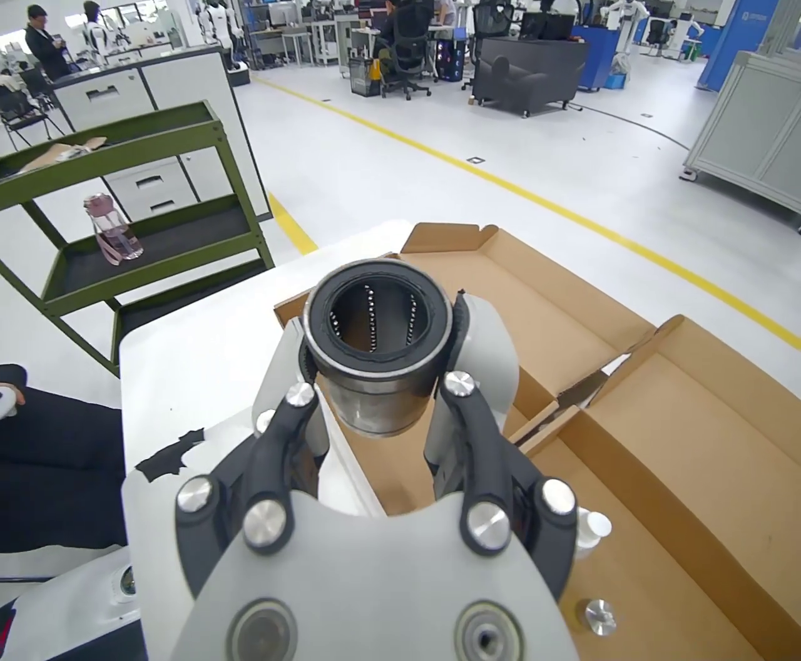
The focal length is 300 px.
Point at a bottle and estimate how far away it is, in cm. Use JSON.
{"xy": [117, 241], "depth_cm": 93.9}
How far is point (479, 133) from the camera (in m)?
2.635
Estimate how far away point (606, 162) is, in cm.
214.4
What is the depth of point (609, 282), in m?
1.334
